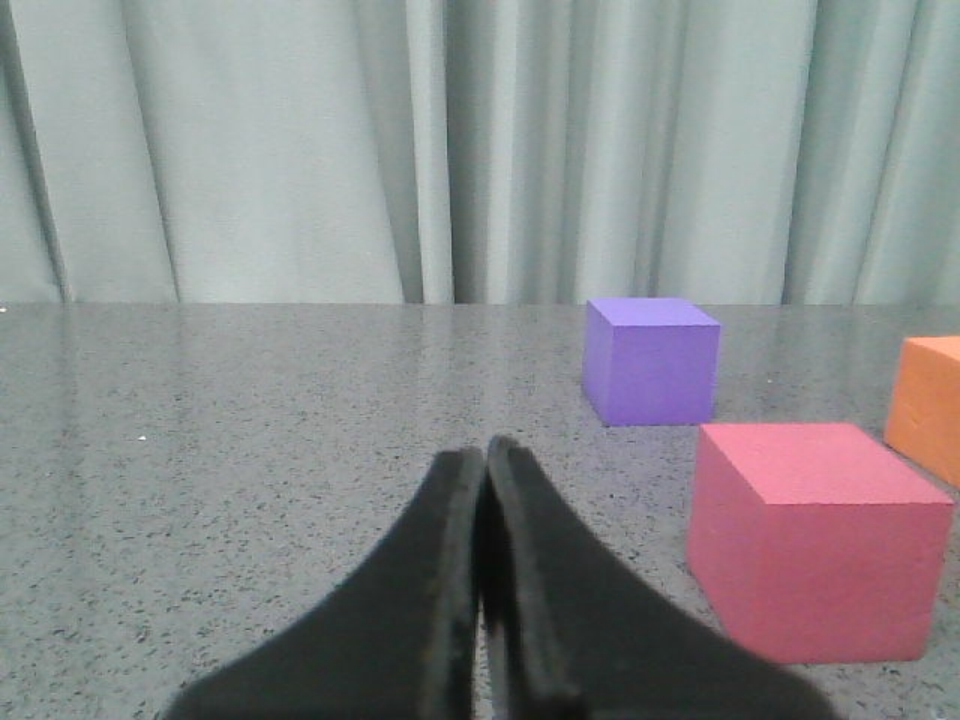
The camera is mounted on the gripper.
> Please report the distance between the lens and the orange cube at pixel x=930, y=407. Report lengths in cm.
37.0 cm
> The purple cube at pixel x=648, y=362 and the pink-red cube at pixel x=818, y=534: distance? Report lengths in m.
0.186 m
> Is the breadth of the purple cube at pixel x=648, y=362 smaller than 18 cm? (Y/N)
Y
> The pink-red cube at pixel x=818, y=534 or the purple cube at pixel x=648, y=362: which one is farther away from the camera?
the purple cube
